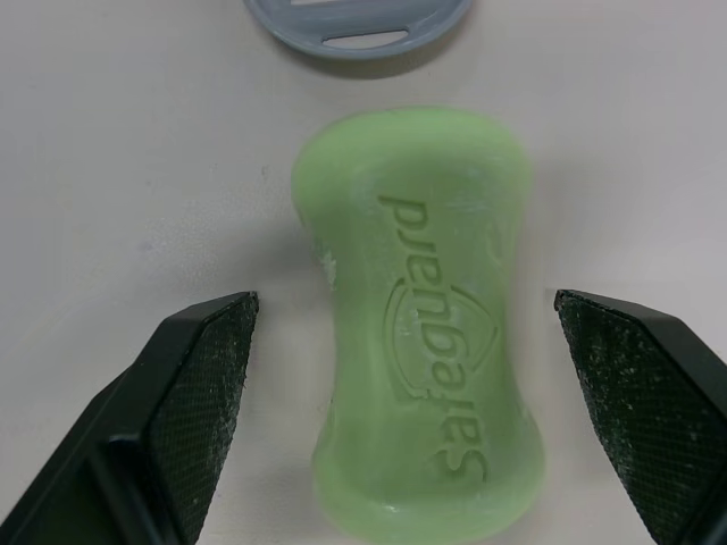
The vector from pixel 315,200 to the tray seen at 358,24 has a length of 0.044 m.
Looking through the camera, the tray seen at 358,24 is about 0.097 m away.
From the lens, pixel 368,427 is about 0.082 m away.
The estimated depth of pixel 232,421 from the camera is 0.085 m.
The distance from pixel 232,421 to pixel 462,309 is 0.049 m.
In camera coordinates, pixel 422,84 has a depth of 0.102 m.
Measured in 3D, the distance from pixel 368,427 to pixel 487,390 is 0.023 m.
